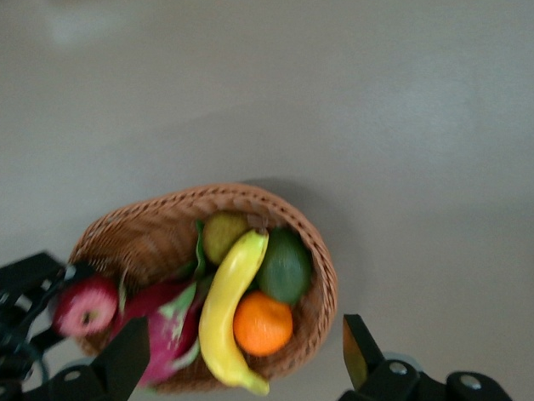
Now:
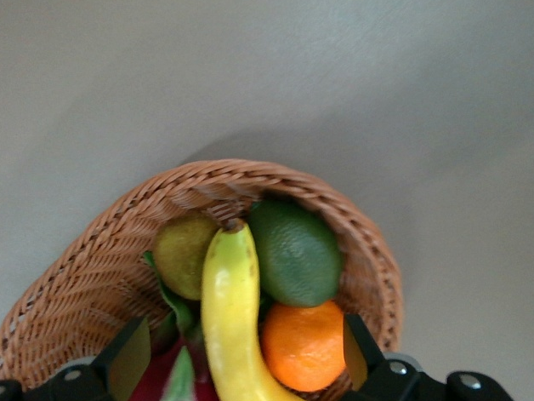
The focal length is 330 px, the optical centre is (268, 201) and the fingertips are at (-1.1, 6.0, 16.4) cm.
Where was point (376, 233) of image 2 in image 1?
[334, 280]
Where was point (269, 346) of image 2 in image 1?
[242, 311]
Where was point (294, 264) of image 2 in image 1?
[281, 272]
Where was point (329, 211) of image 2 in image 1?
[315, 254]
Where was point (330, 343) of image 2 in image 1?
[276, 329]
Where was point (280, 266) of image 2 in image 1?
[272, 268]
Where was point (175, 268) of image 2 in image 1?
[214, 238]
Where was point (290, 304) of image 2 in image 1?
[266, 293]
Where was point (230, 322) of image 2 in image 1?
[230, 282]
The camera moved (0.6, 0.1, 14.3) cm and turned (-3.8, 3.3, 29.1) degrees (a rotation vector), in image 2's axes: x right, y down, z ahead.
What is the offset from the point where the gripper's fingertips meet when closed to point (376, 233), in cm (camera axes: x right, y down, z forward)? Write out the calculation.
Same point in image 1: (334, 280)
Lens distortion: small
Without the rotation = (334, 280) rotated by (3.8, -3.3, -29.1) degrees = (339, 221)
Parallax in x = 339 - 376 = -37 px
Pixels from centre = 339 - 268 = 71 px
Depth = (focal length * move right - pixels from centre * move ahead) / parallax = (330 * 0.6 - 71 * 14.3) / (-37) = (198 - 1015.3) / (-37) = -817.3 / (-37) = 22.1 cm
Right of the camera = (x - centre x) * depth / focal length = (376 - 268) * 22.1 / 330 = 7.2 cm
Down from the camera = (y - centre y) * depth / focal length = (233 - 201) * 22.1 / 330 = 2.1 cm
Offset = (right, down, depth) - fingertips = (7.2, 2.1, 22.1) - (-1.1, 6.0, 16.4) = (8.3, -3.9, 5.7) cm
Between the fingers? no
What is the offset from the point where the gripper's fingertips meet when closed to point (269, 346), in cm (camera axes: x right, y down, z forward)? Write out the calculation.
Same point in image 1: (242, 311)
Lens distortion: small
Without the rotation = (242, 311) rotated by (3.8, -3.3, -29.1) degrees = (275, 292)
Parallax in y = 292 - 346 = -54 px
Pixels from centre = 292 - 201 = 91 px
Depth = (focal length * move down - pixels from centre * move ahead) / parallax = (330 * 0.1 - 91 * 14.3) / (-54) = (33 - 1301.3) / (-54) = -1268.3 / (-54) = 23.5 cm
Right of the camera = (x - centre x) * depth / focal length = (269 - 268) * 23.5 / 330 = 0.1 cm
Down from the camera = (y - centre y) * depth / focal length = (346 - 201) * 23.5 / 330 = 10.3 cm
Offset = (right, down, depth) - fingertips = (0.1, 10.3, 23.5) - (-1.1, 6.0, 16.4) = (1.2, 4.3, 7.1) cm
Between the fingers? no
